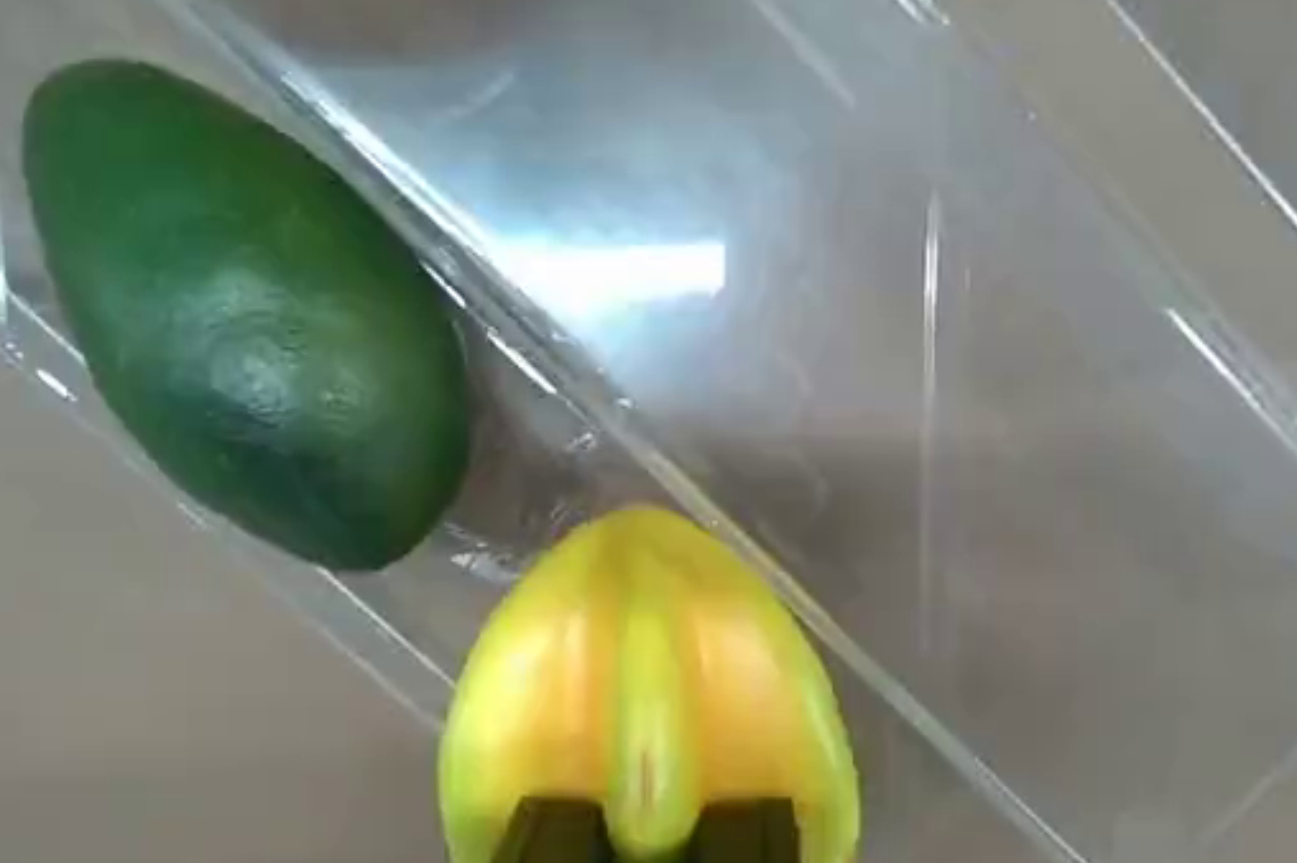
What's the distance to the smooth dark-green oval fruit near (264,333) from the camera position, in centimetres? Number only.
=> 15
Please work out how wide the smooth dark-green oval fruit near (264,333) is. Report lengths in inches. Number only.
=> 2
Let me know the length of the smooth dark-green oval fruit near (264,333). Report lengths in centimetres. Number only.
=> 9
